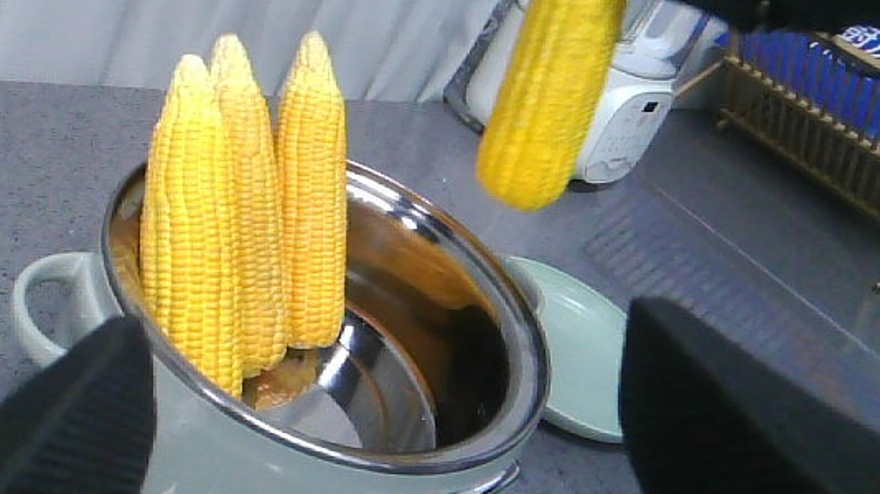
> Figure out the three-component gripper-frame offset to the pot. In cm, please. Use a full sentence.
Seen from the gripper's frame, the fingertips reach the pot by moving 0.2 centimeters left, 16.7 centimeters down and 15.5 centimeters forward.
